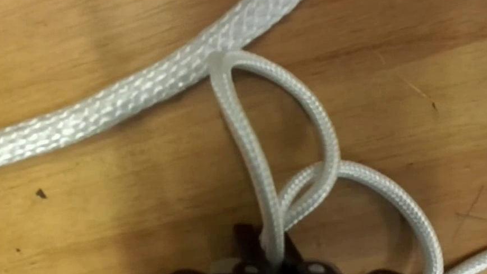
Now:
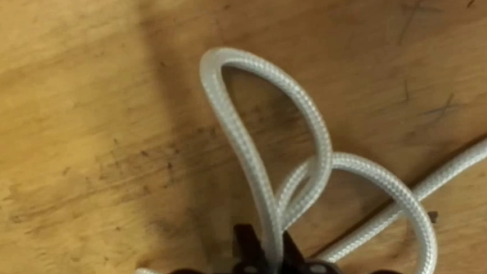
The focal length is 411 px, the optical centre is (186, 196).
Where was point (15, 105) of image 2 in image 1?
[102, 267]
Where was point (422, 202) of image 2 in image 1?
out of view
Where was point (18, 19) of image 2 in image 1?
[121, 197]
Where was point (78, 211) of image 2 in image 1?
out of view
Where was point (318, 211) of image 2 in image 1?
out of view
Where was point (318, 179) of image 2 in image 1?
moved
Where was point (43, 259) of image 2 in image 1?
out of view
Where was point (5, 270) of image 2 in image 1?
out of view
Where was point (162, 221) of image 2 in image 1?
out of view
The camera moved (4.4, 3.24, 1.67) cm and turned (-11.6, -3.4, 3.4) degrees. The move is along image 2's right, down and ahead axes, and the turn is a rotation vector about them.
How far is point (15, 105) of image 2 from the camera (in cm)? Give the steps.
Match in image 1: (102, 267)
Lens distortion: small
Without the rotation = (102, 267) rotated by (11.6, 3.4, -3.4) degrees = (130, 187)
Disparity in x = 130 - 15 = 115 px
Pixels from centre = 130 - 186 = -56 px
Depth = (focal length · move right - pixels from centre · move ahead) / disparity = (411 · 4.4 - (-56) · 1.67) / 115 = (1808.4 - (-93.52)) / 115 = 1901.92 / 115 = 16.5 cm
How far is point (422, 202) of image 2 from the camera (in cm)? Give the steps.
Match in image 1: out of view, so can't triangulate
Depth by eye ≈ 17.2 cm
